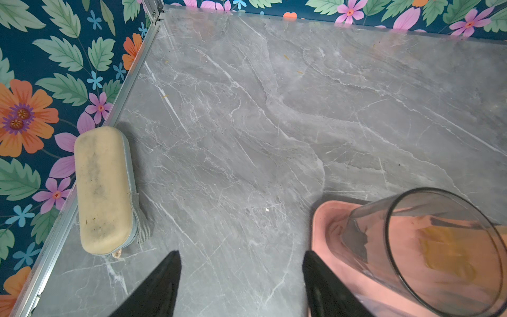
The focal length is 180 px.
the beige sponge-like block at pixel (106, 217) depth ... 24 cm
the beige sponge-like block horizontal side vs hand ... Left
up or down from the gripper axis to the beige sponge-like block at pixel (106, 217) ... Down
